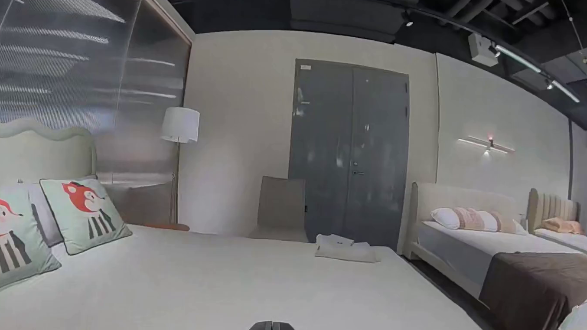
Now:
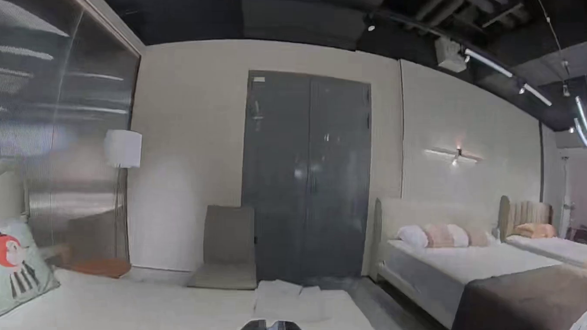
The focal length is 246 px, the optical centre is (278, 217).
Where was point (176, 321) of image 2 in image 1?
[251, 258]
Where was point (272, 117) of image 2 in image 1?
[318, 103]
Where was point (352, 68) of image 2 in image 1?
[391, 60]
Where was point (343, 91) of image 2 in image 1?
[382, 81]
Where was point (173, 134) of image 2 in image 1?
[225, 116]
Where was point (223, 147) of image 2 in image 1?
[272, 129]
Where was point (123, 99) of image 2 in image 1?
[175, 84]
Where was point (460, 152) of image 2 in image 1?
[491, 143]
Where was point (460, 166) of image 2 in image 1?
[492, 157]
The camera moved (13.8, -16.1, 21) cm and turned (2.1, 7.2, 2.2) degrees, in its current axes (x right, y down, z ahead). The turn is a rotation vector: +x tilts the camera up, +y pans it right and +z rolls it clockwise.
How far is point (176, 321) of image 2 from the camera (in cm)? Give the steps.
In image 1: (251, 258)
Lens distortion: too large to triangulate
Depth ≈ 80.7 cm
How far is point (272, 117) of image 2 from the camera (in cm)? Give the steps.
In image 1: (318, 103)
Lens distortion: too large to triangulate
Depth ≈ 256.8 cm
